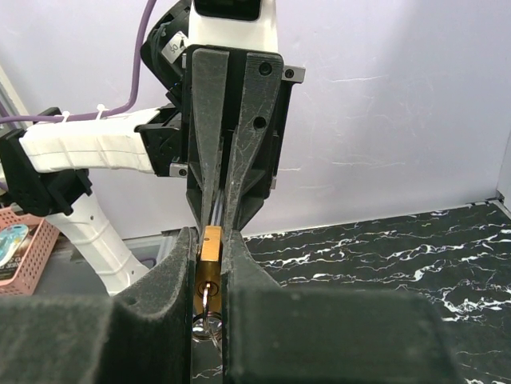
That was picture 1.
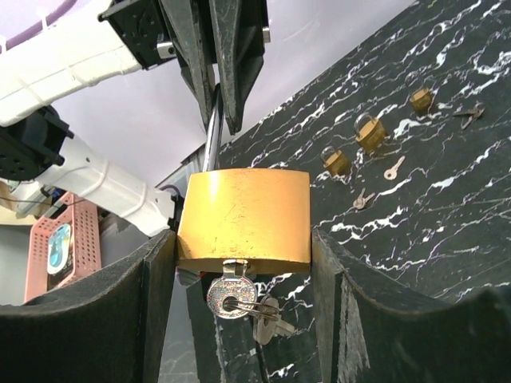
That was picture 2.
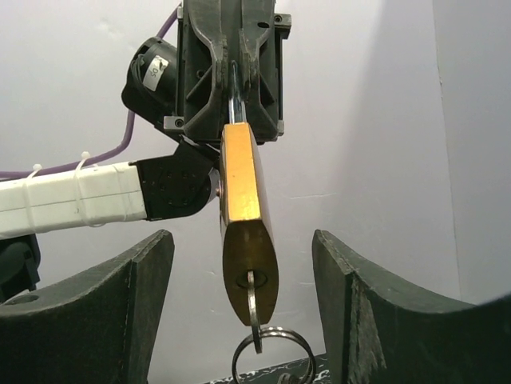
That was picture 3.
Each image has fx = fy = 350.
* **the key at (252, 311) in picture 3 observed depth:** 10.1 centimeters
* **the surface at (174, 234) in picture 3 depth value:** 70.0 centimeters
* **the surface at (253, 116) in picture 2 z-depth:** 81.8 centimeters
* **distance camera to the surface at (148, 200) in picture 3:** 31.4 centimeters
